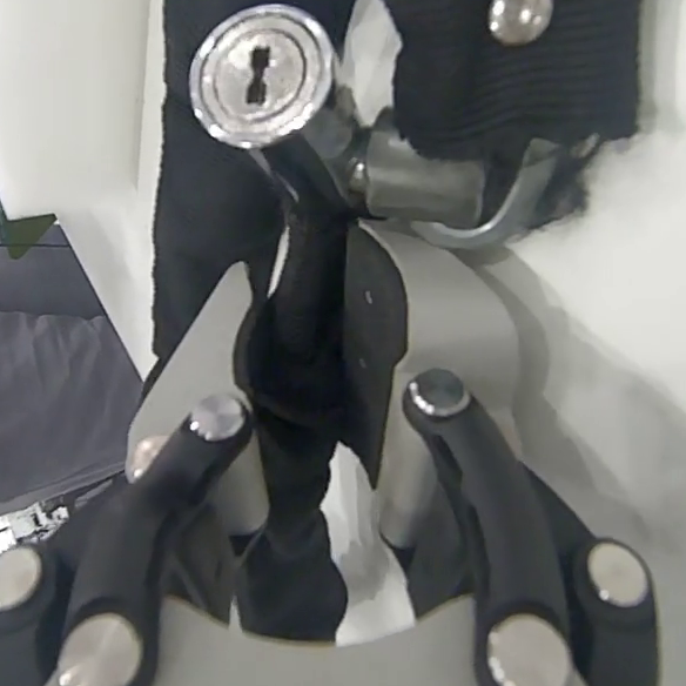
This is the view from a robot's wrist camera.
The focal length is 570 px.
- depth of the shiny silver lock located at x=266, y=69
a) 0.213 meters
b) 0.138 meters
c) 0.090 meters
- c)
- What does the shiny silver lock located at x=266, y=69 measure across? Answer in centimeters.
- 2.4 centimeters
